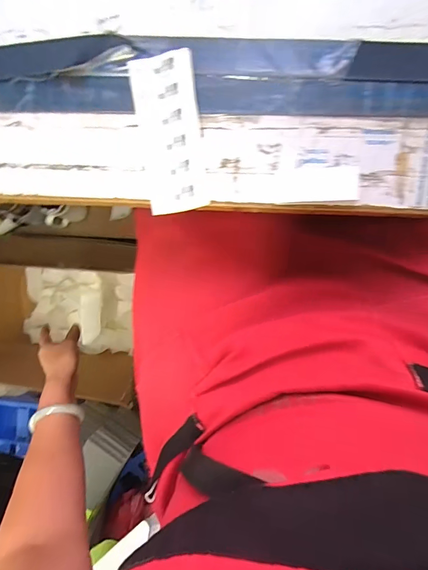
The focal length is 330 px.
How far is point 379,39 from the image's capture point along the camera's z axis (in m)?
0.318

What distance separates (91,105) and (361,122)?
0.279m

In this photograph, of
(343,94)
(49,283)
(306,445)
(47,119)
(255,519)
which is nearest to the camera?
(255,519)

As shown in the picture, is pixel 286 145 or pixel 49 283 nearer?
pixel 286 145

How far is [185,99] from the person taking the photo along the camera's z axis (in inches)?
12.91

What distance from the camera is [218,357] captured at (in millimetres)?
345

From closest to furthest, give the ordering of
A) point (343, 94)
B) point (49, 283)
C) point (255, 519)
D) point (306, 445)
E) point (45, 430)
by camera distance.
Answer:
point (255, 519), point (306, 445), point (343, 94), point (45, 430), point (49, 283)

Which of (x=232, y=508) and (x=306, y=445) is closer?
(x=232, y=508)

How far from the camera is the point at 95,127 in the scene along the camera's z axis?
350 millimetres

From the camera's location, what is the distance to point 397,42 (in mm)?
315

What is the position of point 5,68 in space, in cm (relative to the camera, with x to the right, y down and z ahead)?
(-22.4, -23.2, 35.3)

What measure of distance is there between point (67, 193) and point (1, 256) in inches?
26.88

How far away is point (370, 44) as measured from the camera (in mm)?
318

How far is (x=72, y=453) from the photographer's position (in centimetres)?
40.9

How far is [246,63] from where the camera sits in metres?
0.323

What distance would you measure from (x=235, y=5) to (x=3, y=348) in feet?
3.441

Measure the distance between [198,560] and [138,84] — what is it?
1.285 ft

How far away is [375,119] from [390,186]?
0.067m

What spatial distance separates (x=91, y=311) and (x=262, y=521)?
2.546ft

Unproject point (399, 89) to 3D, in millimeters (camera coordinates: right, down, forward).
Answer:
(180, -190, 320)

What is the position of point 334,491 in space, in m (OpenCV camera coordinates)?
(0.072, 0.123, 0.196)

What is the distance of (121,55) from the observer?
339 millimetres

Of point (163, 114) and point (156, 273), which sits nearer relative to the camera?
point (163, 114)
